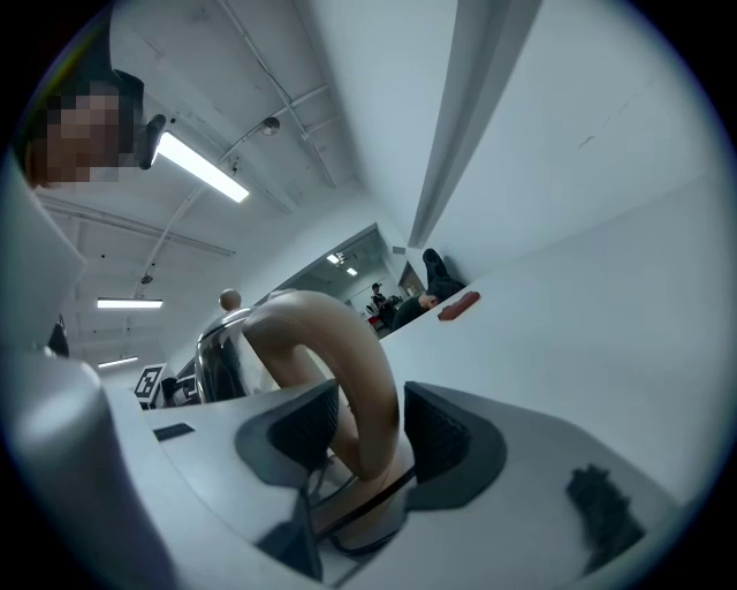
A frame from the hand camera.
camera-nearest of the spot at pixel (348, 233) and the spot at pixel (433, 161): spot at pixel (433, 161)
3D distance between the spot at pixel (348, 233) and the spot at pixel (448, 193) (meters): 1.89
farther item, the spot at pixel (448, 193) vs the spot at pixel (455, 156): spot at pixel (448, 193)
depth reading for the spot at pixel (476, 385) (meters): 0.16
